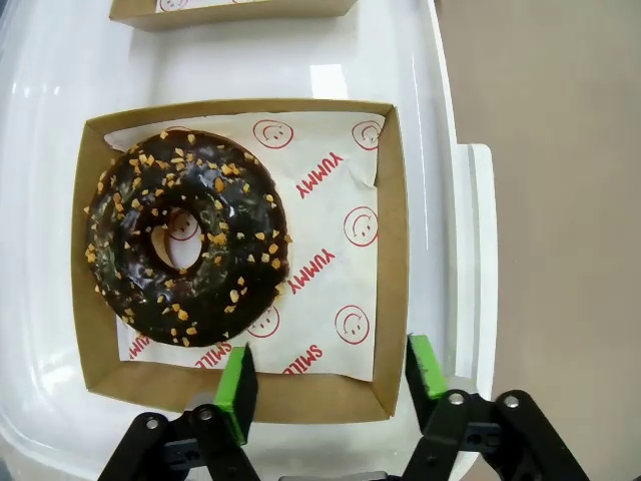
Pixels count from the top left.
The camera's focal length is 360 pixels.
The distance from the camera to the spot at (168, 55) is 16 centimeters.
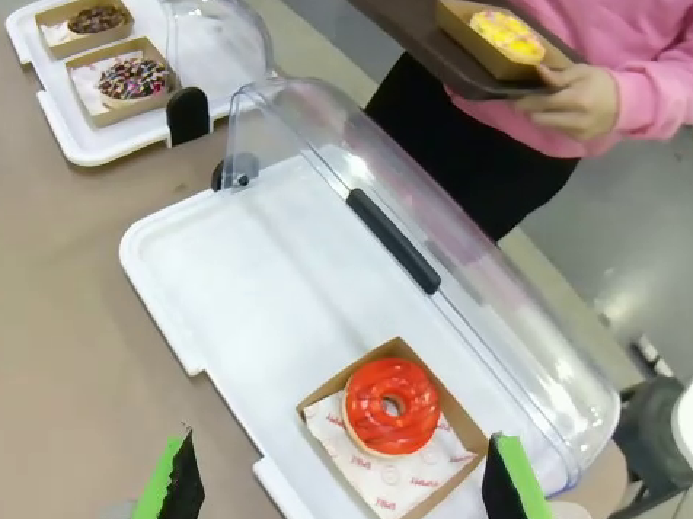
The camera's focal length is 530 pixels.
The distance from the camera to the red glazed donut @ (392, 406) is 47 centimeters.
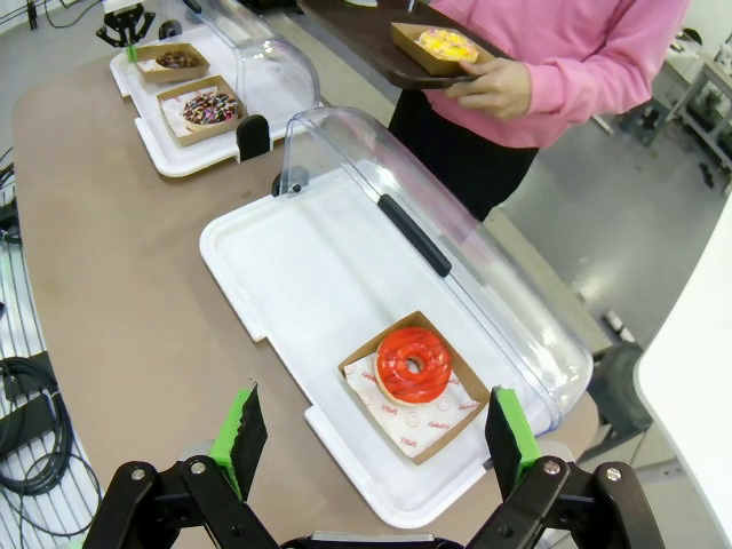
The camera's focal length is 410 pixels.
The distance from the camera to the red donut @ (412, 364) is 48 centimeters.
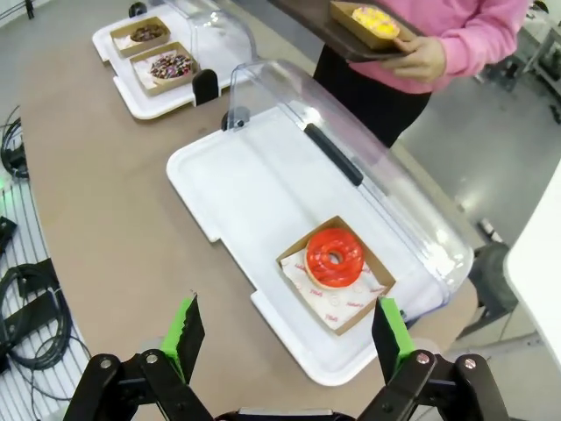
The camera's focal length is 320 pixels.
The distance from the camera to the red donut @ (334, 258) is 48 centimeters.
